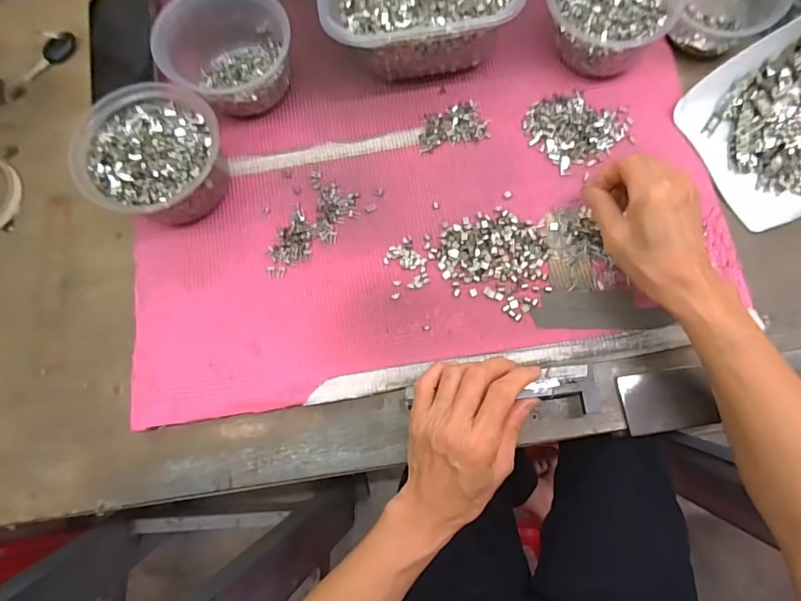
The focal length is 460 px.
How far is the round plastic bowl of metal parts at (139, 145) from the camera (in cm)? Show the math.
Edge pixels: (69, 163), (227, 163)
Real span ≈ 13.7 cm
Span in the image = 227 - 69 = 158 px
Distance = focal length · real span / span in the image = 460 · 13.7 / 158 = 39.9 cm
